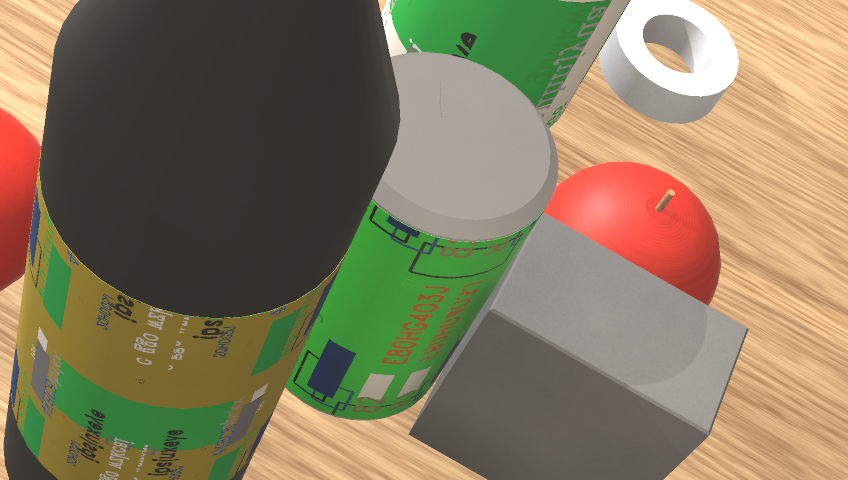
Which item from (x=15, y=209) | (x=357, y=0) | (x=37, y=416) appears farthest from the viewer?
(x=15, y=209)

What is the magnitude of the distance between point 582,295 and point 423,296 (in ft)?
0.167

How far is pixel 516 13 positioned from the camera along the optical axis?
19.93 inches

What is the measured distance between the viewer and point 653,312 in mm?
441

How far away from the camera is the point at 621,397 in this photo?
0.428 metres

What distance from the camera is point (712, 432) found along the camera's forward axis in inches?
20.90

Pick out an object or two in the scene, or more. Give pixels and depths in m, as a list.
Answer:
- box (581,369): 0.426 m

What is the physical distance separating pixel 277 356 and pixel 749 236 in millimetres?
288

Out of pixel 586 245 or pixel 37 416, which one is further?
pixel 586 245

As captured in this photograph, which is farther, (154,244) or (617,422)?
(617,422)

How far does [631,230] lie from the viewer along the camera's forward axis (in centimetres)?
48.9

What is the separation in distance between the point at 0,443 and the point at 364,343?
11.8 cm

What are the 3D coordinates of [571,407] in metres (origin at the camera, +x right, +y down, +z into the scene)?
(0.045, 0.051, 0.442)

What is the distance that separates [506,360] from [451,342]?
0.083ft

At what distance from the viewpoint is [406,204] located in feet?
1.289

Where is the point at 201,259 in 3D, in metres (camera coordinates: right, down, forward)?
(-0.047, 0.004, 0.303)

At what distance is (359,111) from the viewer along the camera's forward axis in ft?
0.967

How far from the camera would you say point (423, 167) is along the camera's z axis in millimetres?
400
